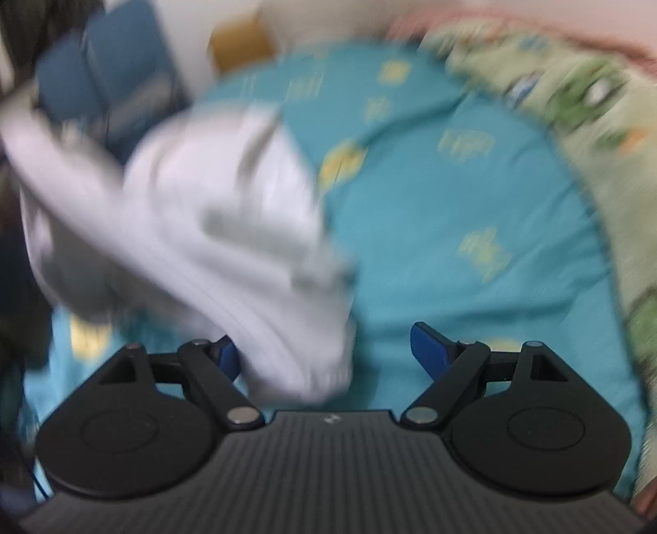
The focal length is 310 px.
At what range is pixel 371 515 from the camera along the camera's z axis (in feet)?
0.11

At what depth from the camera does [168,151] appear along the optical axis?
29.9 centimetres

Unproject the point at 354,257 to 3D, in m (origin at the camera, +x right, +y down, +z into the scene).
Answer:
(0.017, 0.002, 0.249)

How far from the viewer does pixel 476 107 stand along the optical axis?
1.374ft

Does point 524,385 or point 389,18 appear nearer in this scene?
point 524,385

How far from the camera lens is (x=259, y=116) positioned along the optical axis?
1.019ft

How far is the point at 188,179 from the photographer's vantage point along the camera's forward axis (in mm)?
260

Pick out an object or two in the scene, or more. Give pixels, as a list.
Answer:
- white cotton garment (230, 230)

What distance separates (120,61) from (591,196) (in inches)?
59.62

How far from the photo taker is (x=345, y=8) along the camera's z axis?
0.70 m

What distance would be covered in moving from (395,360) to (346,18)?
94.5 centimetres

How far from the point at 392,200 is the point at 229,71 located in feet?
3.08

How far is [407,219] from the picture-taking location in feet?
0.88

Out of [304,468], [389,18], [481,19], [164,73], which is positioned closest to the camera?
[304,468]

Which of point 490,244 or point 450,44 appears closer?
point 490,244

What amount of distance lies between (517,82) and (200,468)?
1.892 ft

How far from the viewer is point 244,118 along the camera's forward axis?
0.31m

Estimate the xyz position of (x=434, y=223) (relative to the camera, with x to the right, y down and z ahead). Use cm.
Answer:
(9.0, -2.9, 26.4)
